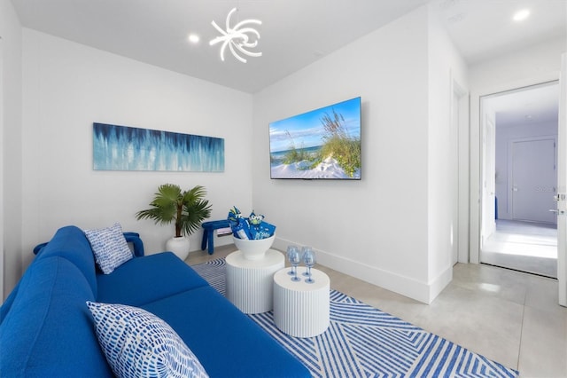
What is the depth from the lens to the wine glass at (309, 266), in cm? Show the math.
Edge pixels: (308, 248), (308, 283)
Physical size across the view ≈ 28.3 cm
Size in pixels = 283 - 248 = 35 px
Focal length ≈ 230 px
Distance from the camera = focal length · physical size / size in pixels = 230 · 28.3 / 35 = 186.0 cm
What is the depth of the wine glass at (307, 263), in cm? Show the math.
Edge pixels: (307, 246), (307, 276)
Physical size across the view ≈ 24.7 cm
Size in pixels = 276 - 246 = 30 px
Distance from the camera = focal length · physical size / size in pixels = 230 · 24.7 / 30 = 189.4 cm
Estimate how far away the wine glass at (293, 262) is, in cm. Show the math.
Edge pixels: (292, 245), (294, 276)
Physical size across the view ≈ 26.1 cm
Size in pixels = √((294 - 292)² + (276 - 245)²) = 31 px
Distance from the camera = focal length · physical size / size in pixels = 230 · 26.1 / 31 = 193.6 cm
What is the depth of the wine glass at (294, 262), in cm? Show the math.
Edge pixels: (293, 246), (294, 281)
Physical size across the view ≈ 28.9 cm
Size in pixels = √((294 - 293)² + (281 - 246)²) = 35 px
Distance from the camera = focal length · physical size / size in pixels = 230 · 28.9 / 35 = 189.9 cm
